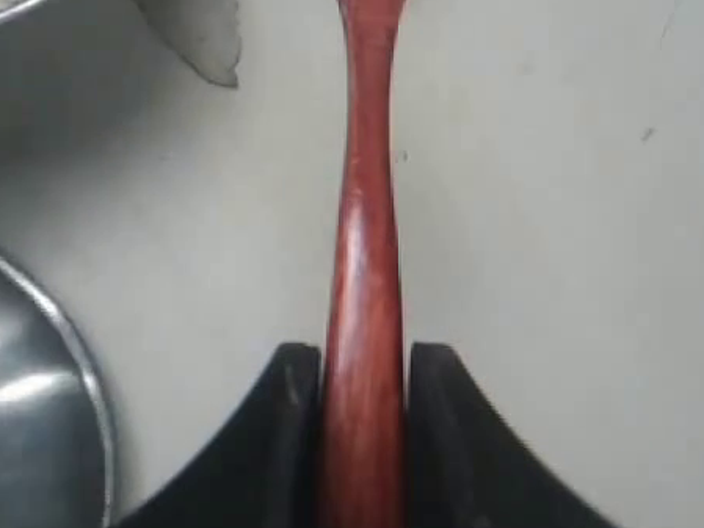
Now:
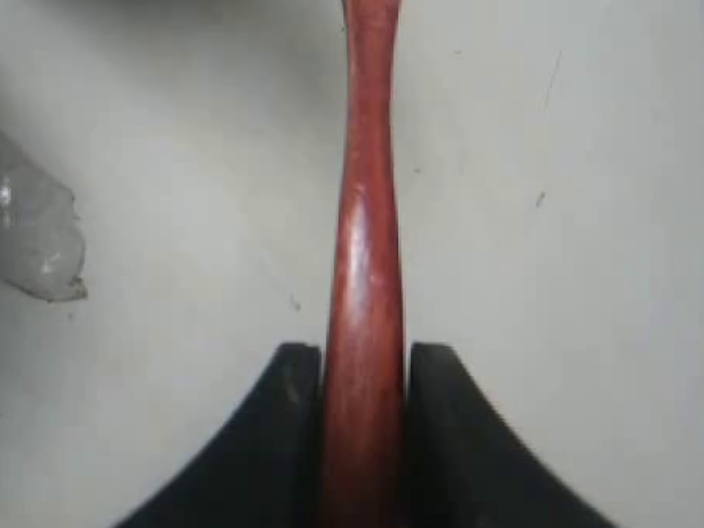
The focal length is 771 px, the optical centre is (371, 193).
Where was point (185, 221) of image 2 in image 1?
[321, 51]
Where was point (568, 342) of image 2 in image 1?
[675, 284]
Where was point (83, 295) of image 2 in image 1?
[235, 85]
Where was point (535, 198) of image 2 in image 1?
[645, 128]
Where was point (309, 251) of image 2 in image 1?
[422, 110]
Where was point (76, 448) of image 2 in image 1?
[214, 210]
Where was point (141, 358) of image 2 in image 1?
[274, 153]
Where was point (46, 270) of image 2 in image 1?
[210, 56]
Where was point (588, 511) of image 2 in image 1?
on the gripper
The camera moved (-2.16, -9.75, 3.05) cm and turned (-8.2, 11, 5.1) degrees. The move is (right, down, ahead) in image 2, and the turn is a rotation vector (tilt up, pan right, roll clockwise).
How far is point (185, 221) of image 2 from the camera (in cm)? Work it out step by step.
Match in image 1: (321, 51)
Lens distortion: small
Without the rotation = (321, 51) rotated by (8.2, -11, -5.1) degrees = (145, -62)
Parallax in y = -62 − 221 = -283 px
Pixels from centre = -62 − 193 = -255 px
Depth = (focal length × move down − pixels from centre × move ahead) ÷ parallax = (771 × (-9.75) − (-255) × 3.05) ÷ (-283) = (-7517.25 − (-777.75)) ÷ (-283) = -6739.5 ÷ (-283) = 23.8 cm
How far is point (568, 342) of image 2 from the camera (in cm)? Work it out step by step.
Match in image 1: (675, 284)
Lens distortion: small
Without the rotation = (675, 284) rotated by (8.2, -11, -5.1) degrees = (515, 152)
Parallax in y = 152 − 342 = -190 px
Pixels from centre = 152 − 193 = -41 px
Depth = (focal length × move down − pixels from centre × move ahead) ÷ parallax = (771 × (-9.75) − (-41) × 3.05) ÷ (-190) = (-7517.25 − (-125.05)) ÷ (-190) = -7392.2 ÷ (-190) = 38.9 cm
